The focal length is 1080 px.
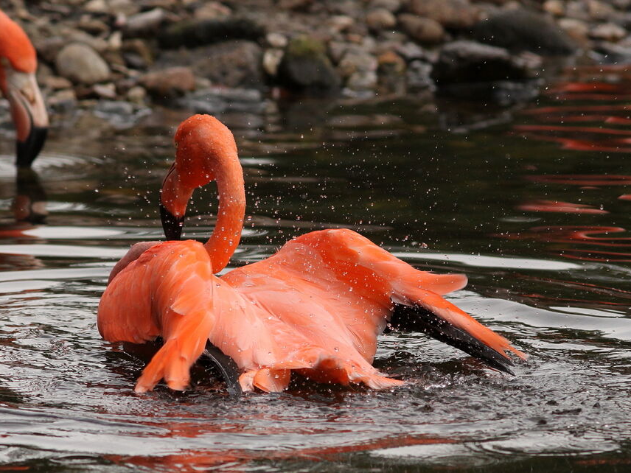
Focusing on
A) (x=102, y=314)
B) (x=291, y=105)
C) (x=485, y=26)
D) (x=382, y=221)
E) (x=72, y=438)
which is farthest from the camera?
(x=485, y=26)

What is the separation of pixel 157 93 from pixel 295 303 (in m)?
9.27

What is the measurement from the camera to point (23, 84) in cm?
880

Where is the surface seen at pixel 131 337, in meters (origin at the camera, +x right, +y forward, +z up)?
(-0.71, 4.19, -0.39)

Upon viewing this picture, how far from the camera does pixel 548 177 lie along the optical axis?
794 centimetres

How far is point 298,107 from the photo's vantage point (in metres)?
12.5

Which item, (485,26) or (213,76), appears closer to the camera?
(213,76)

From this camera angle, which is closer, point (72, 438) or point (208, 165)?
point (72, 438)

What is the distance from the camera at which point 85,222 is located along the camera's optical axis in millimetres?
6927

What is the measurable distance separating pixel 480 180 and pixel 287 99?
5.66 metres

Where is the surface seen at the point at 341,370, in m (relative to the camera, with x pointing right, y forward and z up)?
(0.09, 3.69, -0.46)

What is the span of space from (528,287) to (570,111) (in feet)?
20.7

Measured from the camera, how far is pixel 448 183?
785cm

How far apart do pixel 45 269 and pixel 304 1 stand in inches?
438

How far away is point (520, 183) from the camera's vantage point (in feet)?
25.6

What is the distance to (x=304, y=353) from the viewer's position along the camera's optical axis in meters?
3.77

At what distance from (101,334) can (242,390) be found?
1.01 metres

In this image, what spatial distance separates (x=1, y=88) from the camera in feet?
29.2

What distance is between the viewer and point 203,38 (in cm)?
1429

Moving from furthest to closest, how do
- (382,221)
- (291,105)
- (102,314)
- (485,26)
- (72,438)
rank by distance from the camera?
1. (485,26)
2. (291,105)
3. (382,221)
4. (102,314)
5. (72,438)

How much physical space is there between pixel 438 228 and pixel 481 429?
3201 mm

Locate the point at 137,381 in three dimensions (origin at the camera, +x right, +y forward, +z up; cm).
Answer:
(-63, 381, -51)

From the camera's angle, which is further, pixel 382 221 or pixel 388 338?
pixel 382 221
